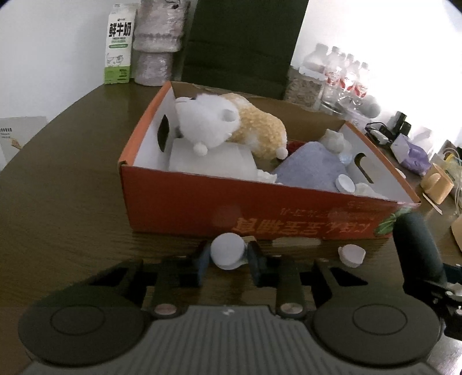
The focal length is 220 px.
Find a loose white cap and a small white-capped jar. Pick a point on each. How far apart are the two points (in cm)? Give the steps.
Loose white cap: pixel (350, 255), depth: about 19.0 cm
Small white-capped jar: pixel (227, 246), depth: about 16.2 cm
Offset in the image plane: about 12.9 cm
Depth offset = 19.0 - 16.2 = 2.8 cm
Total distance = sqrt(offset in the image plane^2 + depth offset^2) = sqrt(12.9^2 + 2.8^2) = 13.2 cm
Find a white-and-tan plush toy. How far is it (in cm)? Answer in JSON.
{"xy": [231, 123], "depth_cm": 19.1}
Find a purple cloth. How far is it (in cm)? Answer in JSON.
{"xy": [312, 167], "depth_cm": 25.5}
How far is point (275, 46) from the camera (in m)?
0.420
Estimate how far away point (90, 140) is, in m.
0.265
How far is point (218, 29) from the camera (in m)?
0.396
